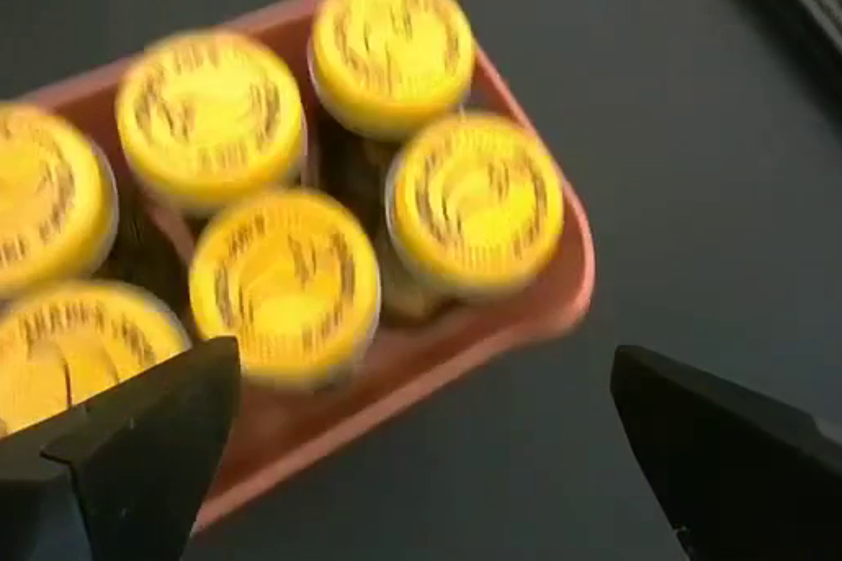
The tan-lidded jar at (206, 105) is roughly 48 mm across.
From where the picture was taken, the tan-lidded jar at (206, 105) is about 140 mm away.
